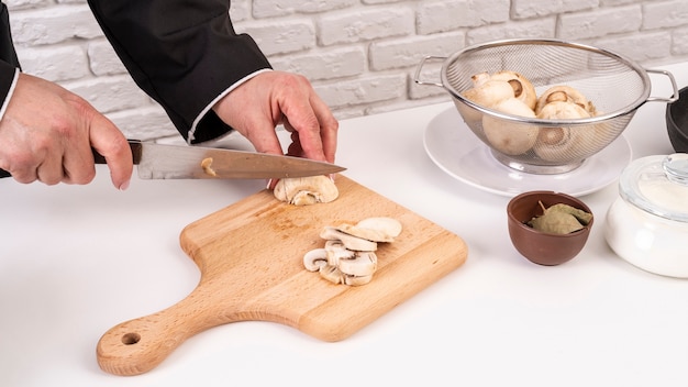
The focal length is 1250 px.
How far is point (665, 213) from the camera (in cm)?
106.3
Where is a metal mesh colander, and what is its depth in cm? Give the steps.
Position in the image: (547, 73)
Edges: (415, 79), (675, 97)
Span in pixels = sqrt((675 - 415)^2 + (97 - 79)^2) = 261 px
Physical span: about 27.0 cm
Distance = focal length * physical span / span in pixels = 1250 * 27.0 / 261 = 129.3 cm
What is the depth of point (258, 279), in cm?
108.5
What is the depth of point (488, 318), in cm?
105.5
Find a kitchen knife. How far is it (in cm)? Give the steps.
Position in the image: (217, 164)
Edges: (93, 155), (344, 168)
Span in pixels = sqrt((344 - 93)^2 + (168 - 155)^2) = 251 px
Physical span: about 23.6 cm
Distance = focal length * physical span / span in pixels = 1250 * 23.6 / 251 = 117.5 cm
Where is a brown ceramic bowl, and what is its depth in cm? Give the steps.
Position in the image: (540, 239)
Edges: (509, 202), (577, 254)
Span in pixels = sqrt((577 - 509)^2 + (254 - 202)^2) = 86 px
Physical span: about 7.5 cm
Distance = focal length * physical span / span in pixels = 1250 * 7.5 / 86 = 109.0 cm
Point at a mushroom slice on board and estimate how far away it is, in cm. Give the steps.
Position in the image: (306, 190)
Edges: (273, 191), (337, 190)
Span in pixels = sqrt((337 - 273)^2 + (191 - 190)^2) = 64 px
Physical span: about 6.2 cm
Distance = focal length * physical span / span in pixels = 1250 * 6.2 / 64 = 121.1 cm
